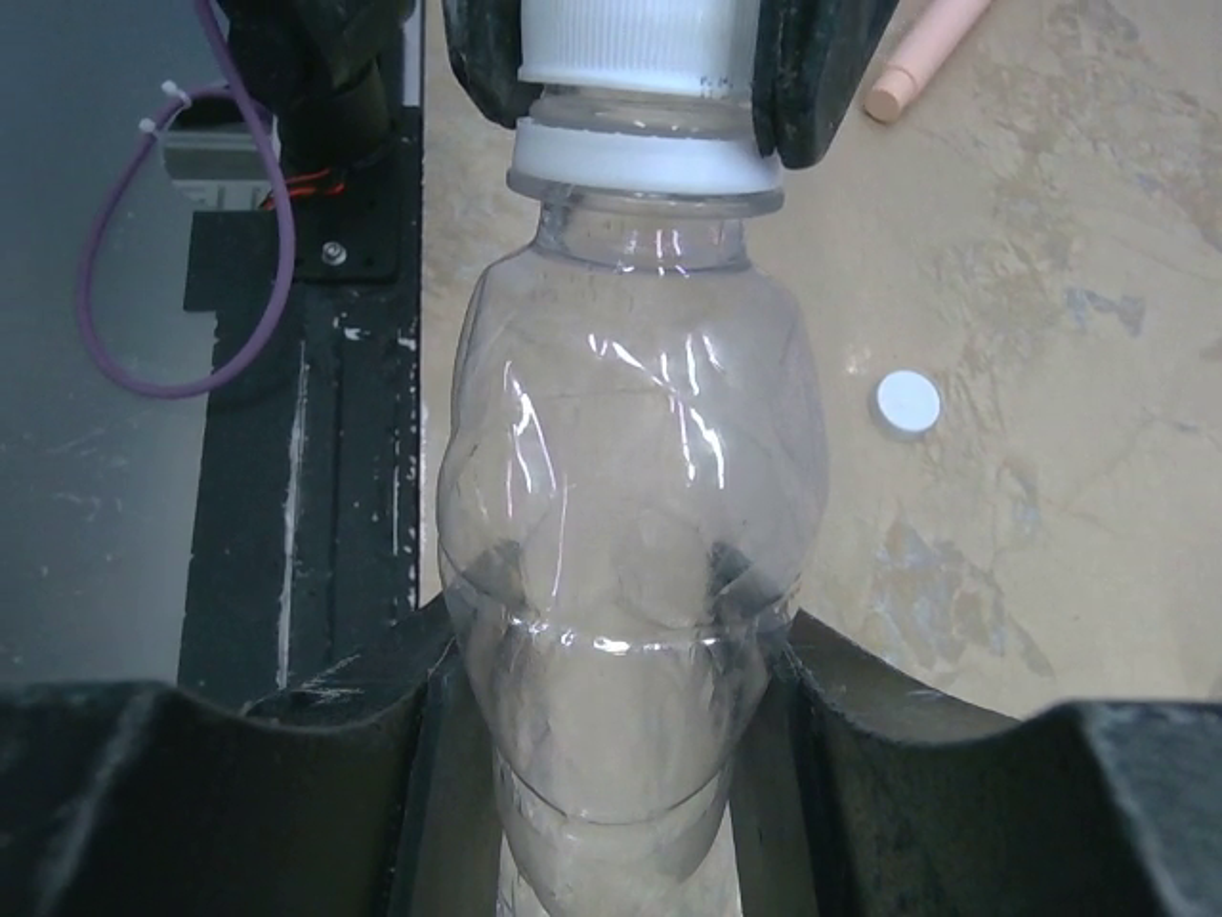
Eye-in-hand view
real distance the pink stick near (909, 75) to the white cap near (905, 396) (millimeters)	231
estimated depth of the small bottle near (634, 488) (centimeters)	8.1
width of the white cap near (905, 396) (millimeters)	39
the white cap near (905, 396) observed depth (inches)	17.3
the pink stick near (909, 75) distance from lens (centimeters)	49.9
